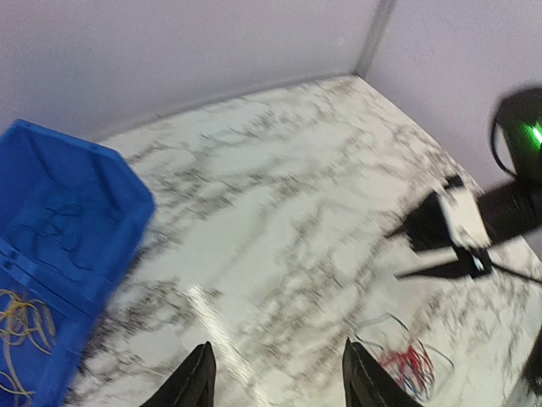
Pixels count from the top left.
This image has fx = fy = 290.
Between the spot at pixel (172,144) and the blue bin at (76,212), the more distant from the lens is the spot at pixel (172,144).
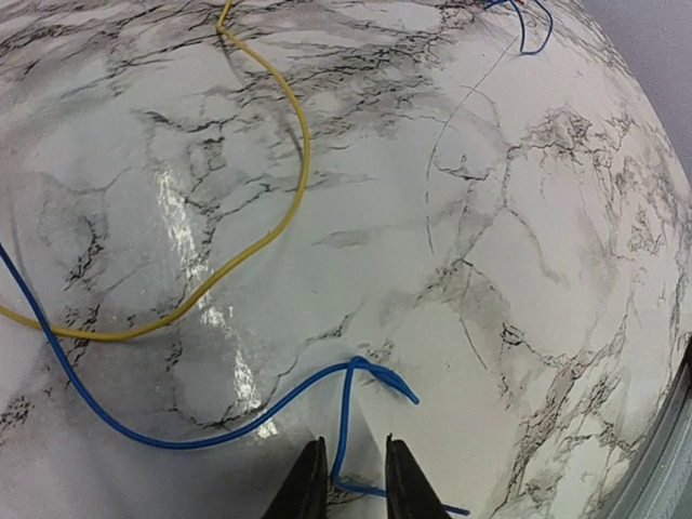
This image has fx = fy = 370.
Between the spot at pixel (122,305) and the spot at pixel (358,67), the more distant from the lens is the spot at pixel (358,67).
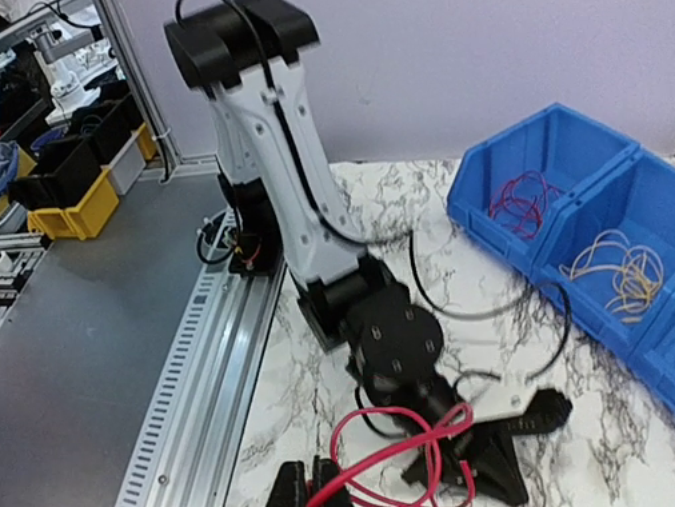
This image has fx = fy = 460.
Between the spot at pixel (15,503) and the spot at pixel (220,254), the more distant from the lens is the spot at pixel (220,254).
